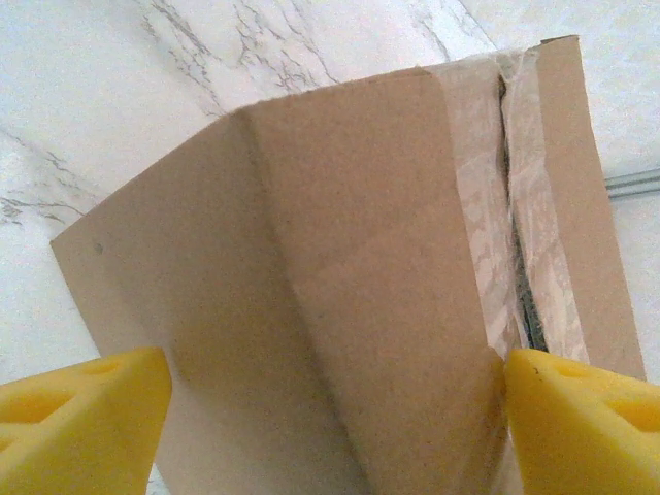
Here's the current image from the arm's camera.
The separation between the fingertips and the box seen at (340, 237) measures 0.04 m.
